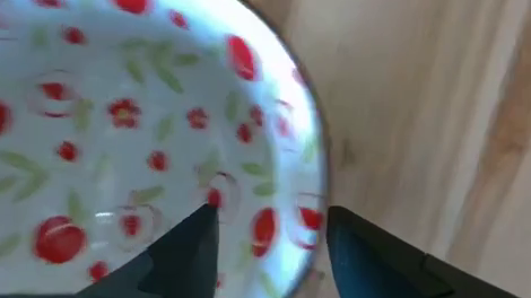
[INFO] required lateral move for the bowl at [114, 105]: Left
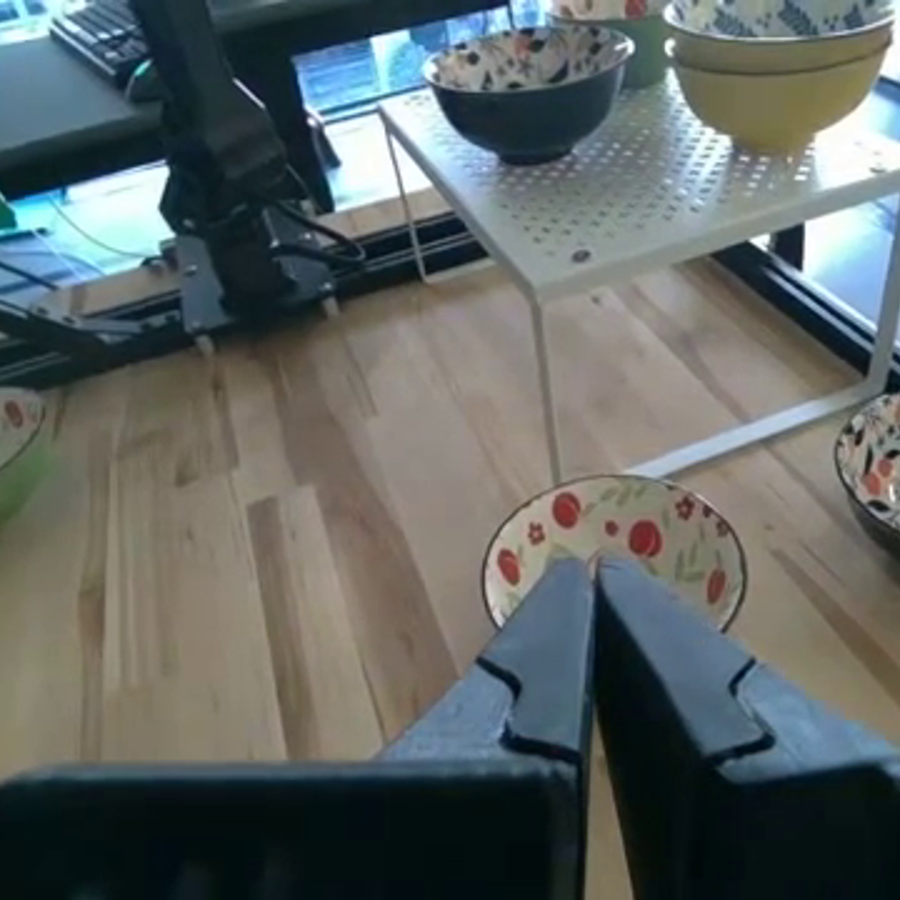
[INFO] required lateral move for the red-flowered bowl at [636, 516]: Right
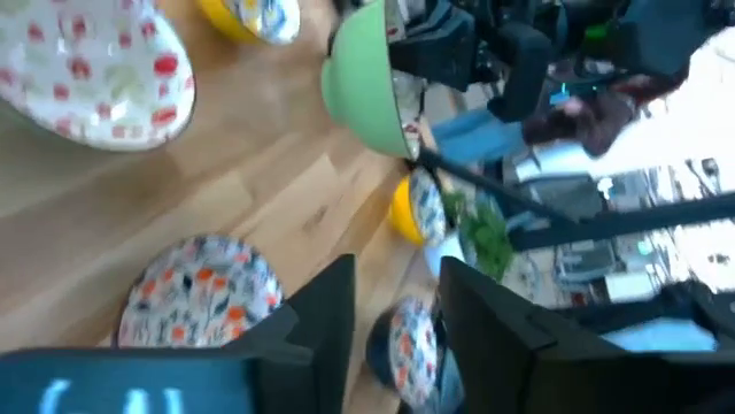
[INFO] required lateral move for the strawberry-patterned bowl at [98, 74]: Left
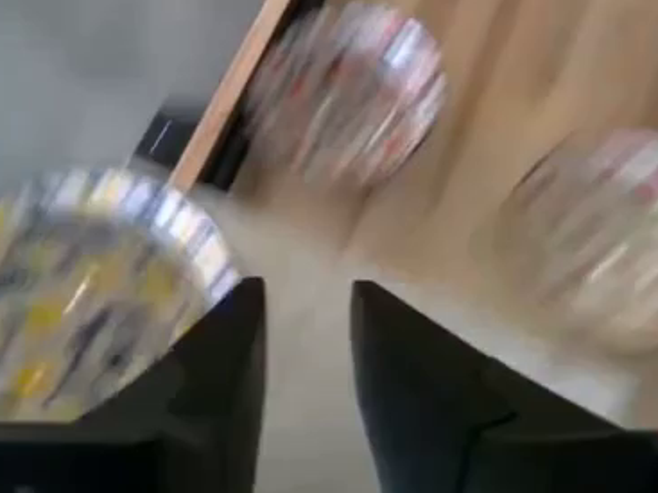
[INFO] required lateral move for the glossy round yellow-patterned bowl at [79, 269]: Left
